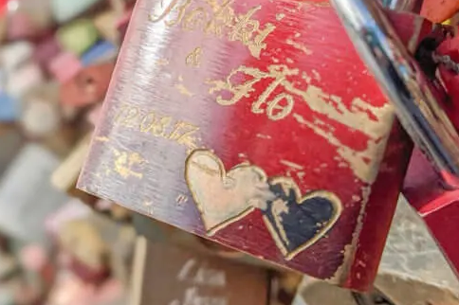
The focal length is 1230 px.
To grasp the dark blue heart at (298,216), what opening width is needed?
1.0 centimeters

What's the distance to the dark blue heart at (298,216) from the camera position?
16.9 centimeters

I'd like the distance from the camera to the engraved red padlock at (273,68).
17.3 centimeters

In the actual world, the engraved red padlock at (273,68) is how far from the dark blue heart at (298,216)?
2.1 centimeters

